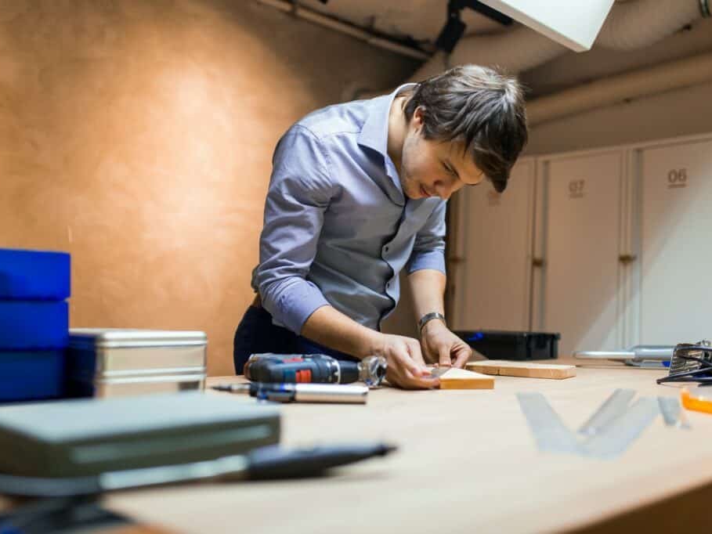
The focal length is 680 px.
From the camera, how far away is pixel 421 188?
5.01ft

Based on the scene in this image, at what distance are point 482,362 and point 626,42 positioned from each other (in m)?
2.99

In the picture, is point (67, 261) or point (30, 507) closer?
point (30, 507)

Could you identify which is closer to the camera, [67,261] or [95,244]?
[67,261]

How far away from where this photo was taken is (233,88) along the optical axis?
405 cm

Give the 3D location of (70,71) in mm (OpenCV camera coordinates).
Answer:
(-1442, -989, 3458)

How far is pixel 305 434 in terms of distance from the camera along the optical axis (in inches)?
26.1

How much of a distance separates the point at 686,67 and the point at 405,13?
1.73 metres

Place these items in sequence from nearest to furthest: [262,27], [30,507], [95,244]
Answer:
[30,507] < [95,244] < [262,27]

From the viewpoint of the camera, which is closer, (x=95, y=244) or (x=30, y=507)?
(x=30, y=507)

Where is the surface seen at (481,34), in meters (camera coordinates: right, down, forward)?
(0.83, -1.55, 4.50)

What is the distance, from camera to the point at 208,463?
18.9 inches

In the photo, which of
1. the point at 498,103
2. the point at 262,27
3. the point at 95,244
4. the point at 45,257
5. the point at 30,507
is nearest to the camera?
the point at 30,507

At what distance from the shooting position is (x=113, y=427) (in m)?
0.44

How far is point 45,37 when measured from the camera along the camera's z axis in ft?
11.1

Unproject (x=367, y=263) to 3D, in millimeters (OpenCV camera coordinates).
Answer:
(28, -8, 1630)

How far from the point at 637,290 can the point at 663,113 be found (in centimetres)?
123

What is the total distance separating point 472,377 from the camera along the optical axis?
3.68 ft

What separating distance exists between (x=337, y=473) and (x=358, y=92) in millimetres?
4401

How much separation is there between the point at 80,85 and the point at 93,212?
0.65m

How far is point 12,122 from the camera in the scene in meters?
3.26

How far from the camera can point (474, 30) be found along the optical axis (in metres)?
4.50

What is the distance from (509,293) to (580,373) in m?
2.88
